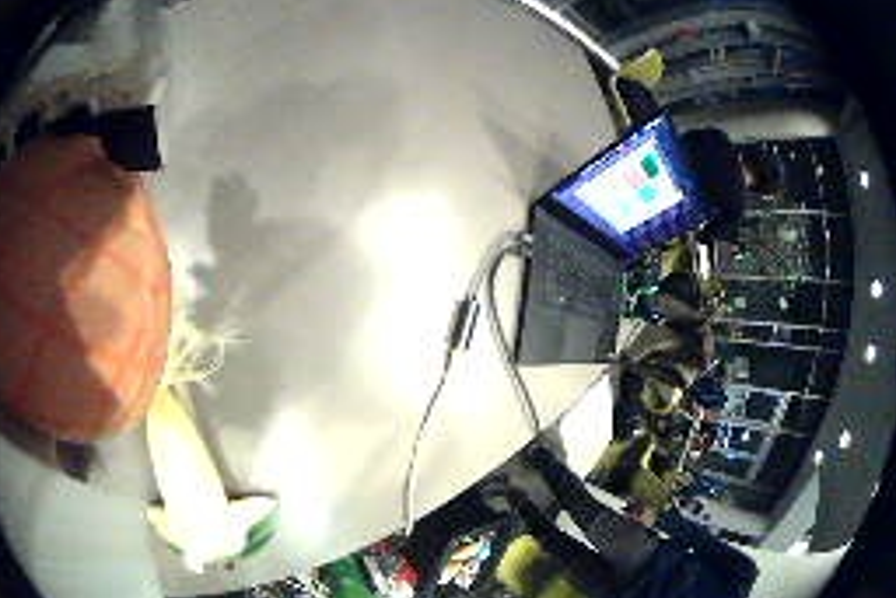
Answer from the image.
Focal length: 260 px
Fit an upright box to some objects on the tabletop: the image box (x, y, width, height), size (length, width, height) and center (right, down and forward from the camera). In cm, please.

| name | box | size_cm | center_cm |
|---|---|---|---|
| white cable | [402, 234, 112, 301] | [43.7, 5.5, 1.6] | [0.6, 10.8, 31.2] |

